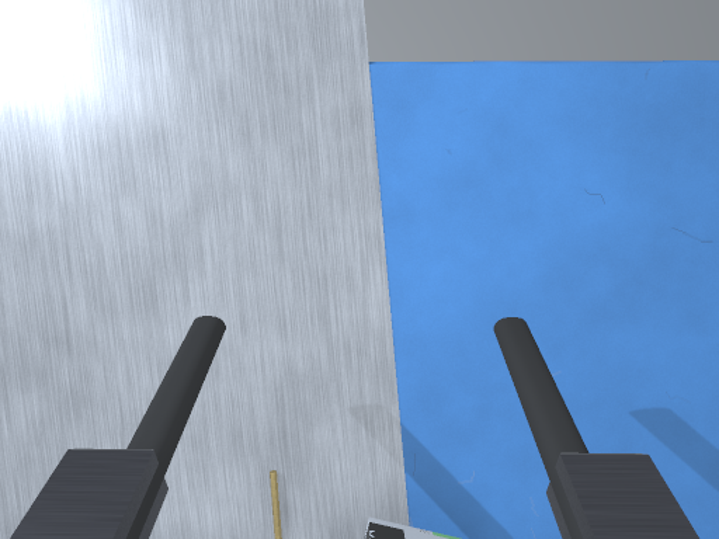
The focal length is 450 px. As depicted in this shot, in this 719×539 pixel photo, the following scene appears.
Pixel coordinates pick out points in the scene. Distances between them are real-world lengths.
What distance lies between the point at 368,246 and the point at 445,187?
0.146 feet

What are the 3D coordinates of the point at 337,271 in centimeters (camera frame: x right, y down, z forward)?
(-1.0, 0.1, 20.8)

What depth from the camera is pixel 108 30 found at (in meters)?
0.203

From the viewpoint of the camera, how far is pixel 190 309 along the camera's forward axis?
0.210 m

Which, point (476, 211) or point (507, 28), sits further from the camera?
point (507, 28)

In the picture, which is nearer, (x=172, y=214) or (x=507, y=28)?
(x=172, y=214)

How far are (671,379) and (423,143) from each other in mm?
159

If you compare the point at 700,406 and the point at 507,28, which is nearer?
the point at 700,406

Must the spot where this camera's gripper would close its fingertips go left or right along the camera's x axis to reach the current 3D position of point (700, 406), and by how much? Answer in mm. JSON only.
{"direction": "right", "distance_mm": 159}

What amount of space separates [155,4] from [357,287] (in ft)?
0.514

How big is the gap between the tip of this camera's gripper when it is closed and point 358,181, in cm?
7.0

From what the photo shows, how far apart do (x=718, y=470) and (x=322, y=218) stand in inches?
8.68

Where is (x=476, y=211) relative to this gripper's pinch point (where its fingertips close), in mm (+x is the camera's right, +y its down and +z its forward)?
(54, -49, 32)

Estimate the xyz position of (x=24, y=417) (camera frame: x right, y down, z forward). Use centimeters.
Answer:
(-15.9, 7.0, 21.3)

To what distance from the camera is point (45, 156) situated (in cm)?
20.6

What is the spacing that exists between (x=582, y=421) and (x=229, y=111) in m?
0.218

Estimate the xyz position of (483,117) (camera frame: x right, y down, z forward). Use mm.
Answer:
(56, -69, 204)

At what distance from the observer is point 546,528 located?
21.4 cm

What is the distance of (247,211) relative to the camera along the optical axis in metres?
0.207

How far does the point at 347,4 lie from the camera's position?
0.661 ft

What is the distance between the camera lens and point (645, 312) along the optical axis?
0.208 m

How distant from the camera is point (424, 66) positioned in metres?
0.203

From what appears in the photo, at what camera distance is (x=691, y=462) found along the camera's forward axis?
21.1 centimetres

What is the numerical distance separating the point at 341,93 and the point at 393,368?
0.129 m
